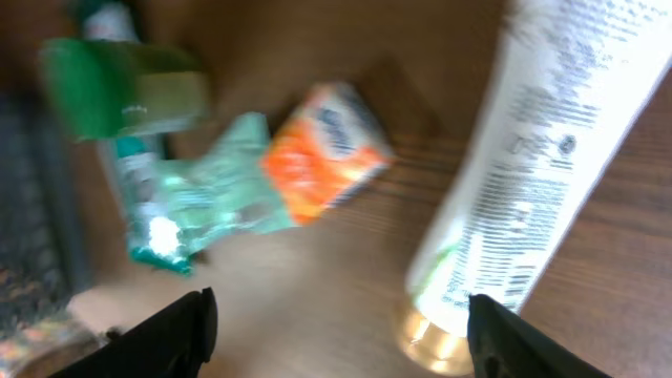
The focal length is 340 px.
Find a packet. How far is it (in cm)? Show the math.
Position in the image: (330, 151)
Edges: (294, 112), (352, 194)
Span in the image = √((352 − 294)² + (194 − 112)²) = 100 px
Physical span ≈ 5.9 cm
Depth = focal length × physical span ÷ span in the image = 340 × 5.9 ÷ 100 = 20.1 cm
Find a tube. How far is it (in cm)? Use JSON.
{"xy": [582, 66], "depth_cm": 10.9}
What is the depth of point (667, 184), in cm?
13.0
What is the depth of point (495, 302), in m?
0.08
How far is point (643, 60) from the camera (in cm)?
11.2
